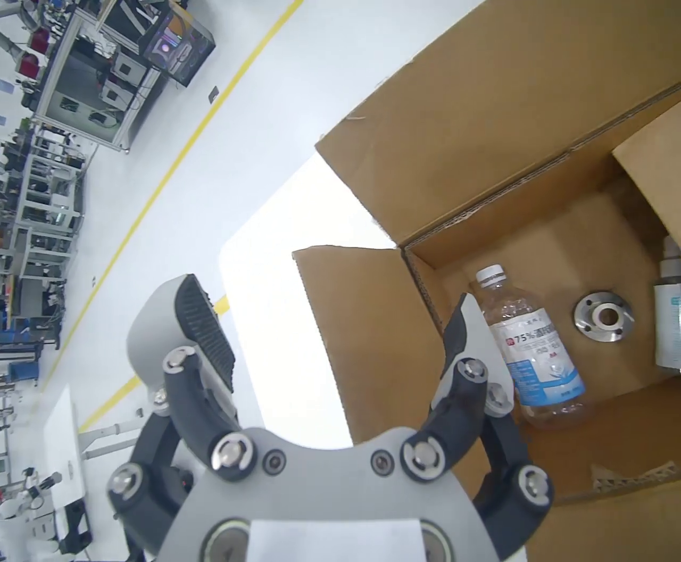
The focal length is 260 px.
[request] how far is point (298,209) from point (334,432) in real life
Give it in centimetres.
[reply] 42.3 centimetres.
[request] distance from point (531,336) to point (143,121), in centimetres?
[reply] 377.2 centimetres.
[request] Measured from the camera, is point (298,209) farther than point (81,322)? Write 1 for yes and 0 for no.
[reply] 0
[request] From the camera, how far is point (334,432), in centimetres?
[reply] 44.4 centimetres.
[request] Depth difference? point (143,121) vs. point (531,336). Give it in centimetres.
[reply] 238.8 centimetres.
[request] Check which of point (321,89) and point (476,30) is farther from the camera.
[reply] Point (321,89).
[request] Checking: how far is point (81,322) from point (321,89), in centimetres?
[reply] 399.4 centimetres.
